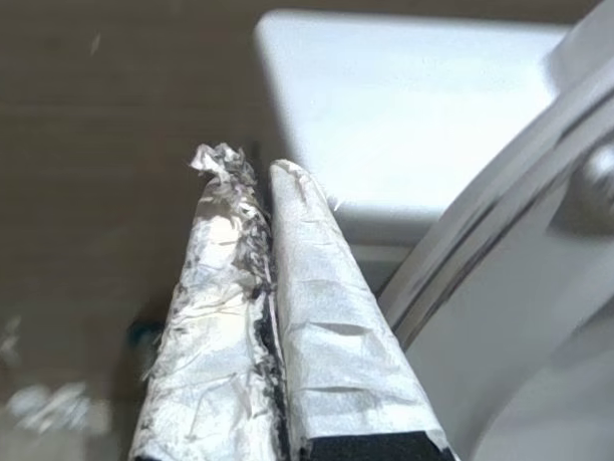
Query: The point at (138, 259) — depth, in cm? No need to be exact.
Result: About 73 cm
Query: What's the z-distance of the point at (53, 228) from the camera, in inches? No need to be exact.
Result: About 26 in
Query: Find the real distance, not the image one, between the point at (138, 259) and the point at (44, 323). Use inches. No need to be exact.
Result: About 7 in
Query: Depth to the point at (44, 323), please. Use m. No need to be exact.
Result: About 0.79 m
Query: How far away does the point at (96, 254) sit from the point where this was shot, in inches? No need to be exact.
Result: About 28 in
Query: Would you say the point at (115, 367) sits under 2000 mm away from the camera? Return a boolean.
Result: True
